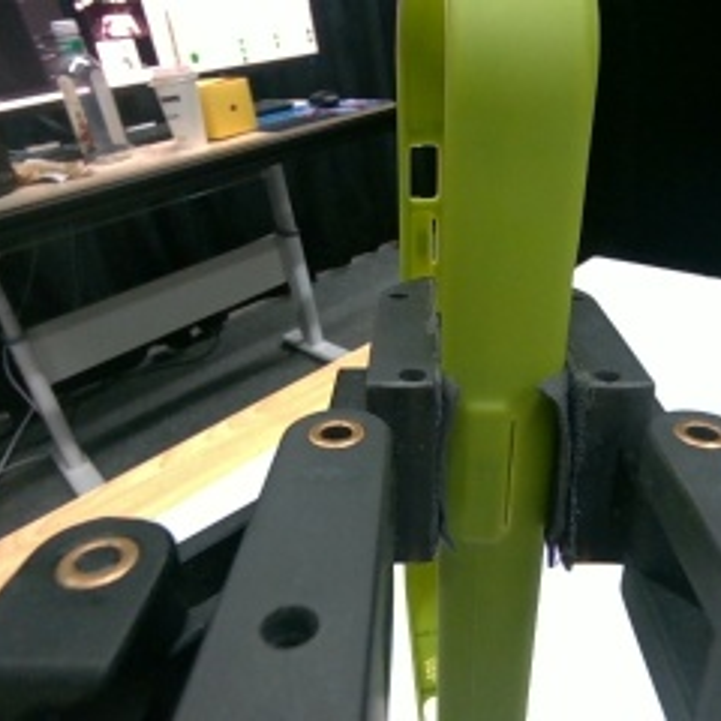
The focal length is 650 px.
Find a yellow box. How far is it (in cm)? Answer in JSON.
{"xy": [223, 103], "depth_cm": 130.8}
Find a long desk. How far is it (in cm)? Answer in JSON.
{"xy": [133, 172], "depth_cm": 111.5}
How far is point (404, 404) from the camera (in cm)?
8.2
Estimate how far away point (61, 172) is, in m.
1.160
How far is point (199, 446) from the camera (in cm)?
52.0
